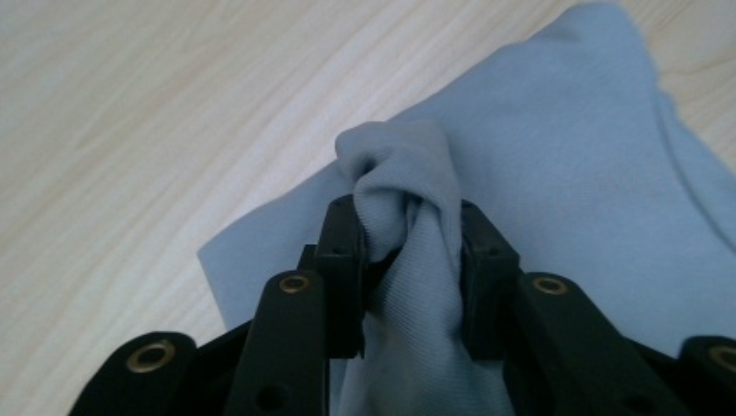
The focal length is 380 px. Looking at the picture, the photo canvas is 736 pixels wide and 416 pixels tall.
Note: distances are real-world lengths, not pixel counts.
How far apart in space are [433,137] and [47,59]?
0.760 feet

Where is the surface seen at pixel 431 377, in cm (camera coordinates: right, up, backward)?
(1.4, -3.7, -8.3)

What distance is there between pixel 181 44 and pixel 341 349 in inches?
7.49

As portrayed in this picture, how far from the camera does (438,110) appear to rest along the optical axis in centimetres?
14.8

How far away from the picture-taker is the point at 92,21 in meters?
0.21

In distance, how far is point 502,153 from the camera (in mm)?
127

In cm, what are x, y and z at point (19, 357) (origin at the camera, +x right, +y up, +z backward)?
(-15.6, -6.7, -16.8)

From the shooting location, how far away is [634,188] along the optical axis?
11.9 cm

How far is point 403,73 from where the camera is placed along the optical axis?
173mm

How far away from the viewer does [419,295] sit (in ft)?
0.27

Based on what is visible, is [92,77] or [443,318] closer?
[443,318]

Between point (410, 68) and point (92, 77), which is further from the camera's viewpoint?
point (92, 77)

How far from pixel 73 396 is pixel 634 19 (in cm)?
29.2

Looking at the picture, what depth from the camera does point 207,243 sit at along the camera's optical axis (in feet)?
0.55

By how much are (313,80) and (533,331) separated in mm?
153

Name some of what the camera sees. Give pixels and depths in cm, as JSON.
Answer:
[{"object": "cloth", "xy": [408, 215], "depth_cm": 9.5}]

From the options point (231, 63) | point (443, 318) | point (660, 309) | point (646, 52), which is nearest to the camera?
point (443, 318)

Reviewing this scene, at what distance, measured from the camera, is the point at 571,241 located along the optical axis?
0.12 metres
